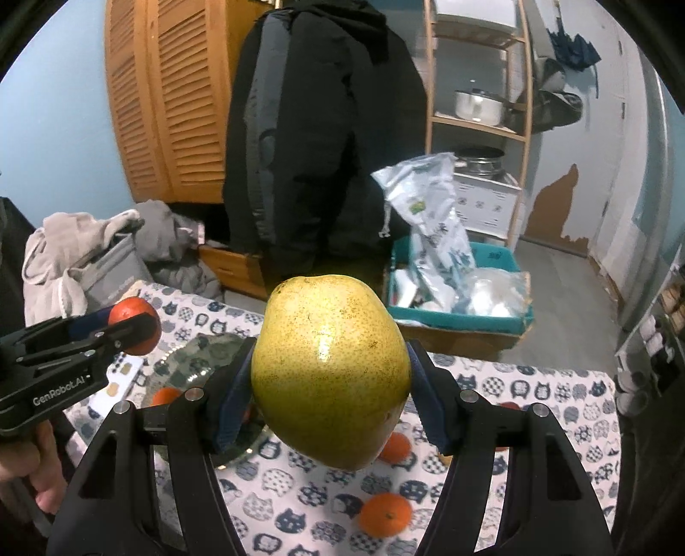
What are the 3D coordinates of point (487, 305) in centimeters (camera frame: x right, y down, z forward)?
(34.6, 6.4, 50.8)

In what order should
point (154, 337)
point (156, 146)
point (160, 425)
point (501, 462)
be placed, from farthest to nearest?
point (156, 146) > point (501, 462) > point (154, 337) > point (160, 425)

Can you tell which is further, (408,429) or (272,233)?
(272,233)

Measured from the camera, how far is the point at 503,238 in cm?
65.6

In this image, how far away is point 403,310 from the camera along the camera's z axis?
52.1 cm

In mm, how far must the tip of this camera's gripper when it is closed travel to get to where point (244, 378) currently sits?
53

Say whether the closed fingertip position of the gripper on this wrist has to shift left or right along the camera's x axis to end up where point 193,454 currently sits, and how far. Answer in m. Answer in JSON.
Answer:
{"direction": "left", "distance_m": 0.035}

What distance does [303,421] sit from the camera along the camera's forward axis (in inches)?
3.04

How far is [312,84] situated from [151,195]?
871mm

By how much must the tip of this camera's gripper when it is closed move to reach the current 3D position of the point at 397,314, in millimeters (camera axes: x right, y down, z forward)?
(138, 42, 403)

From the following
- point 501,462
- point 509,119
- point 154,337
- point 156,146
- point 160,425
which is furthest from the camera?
point 156,146

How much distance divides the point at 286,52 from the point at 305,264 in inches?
21.23

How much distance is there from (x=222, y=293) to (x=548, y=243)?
191.2 centimetres

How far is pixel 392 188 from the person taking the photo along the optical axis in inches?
19.24

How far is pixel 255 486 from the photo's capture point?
24.7cm

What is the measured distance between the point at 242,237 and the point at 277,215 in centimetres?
17.5

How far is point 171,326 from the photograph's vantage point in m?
0.48

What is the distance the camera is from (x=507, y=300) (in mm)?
496

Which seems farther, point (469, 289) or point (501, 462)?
point (469, 289)

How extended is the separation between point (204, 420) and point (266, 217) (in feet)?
2.03

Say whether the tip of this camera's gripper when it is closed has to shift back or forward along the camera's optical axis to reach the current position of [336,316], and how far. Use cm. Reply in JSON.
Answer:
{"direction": "back", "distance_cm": 4.3}

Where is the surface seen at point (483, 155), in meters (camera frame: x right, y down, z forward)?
(0.480, -0.383, 0.667)

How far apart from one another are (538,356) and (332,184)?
955 millimetres

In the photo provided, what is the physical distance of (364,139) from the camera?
52.0 centimetres

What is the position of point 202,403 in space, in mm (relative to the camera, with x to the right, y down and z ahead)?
(-39, 39, 68)

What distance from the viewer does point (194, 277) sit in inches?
37.29

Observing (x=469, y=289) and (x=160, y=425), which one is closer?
(x=160, y=425)
